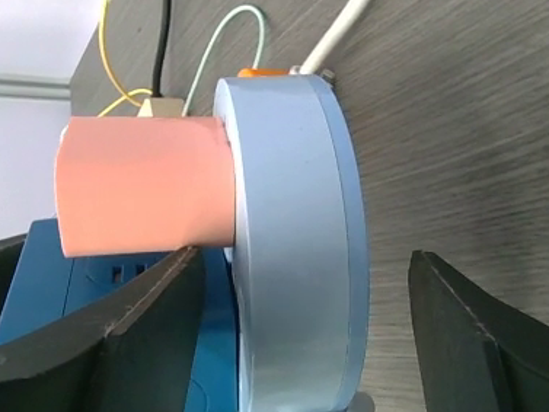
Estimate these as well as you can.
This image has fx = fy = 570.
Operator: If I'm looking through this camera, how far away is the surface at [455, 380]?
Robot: 9.8 cm
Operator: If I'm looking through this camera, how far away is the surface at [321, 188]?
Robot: 12.8 cm
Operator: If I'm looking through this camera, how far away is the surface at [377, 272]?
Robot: 24.8 cm
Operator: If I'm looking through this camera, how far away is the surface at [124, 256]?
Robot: 16.6 cm
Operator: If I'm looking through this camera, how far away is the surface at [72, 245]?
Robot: 13.9 cm
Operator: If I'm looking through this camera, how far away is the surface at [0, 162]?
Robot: 87.5 cm
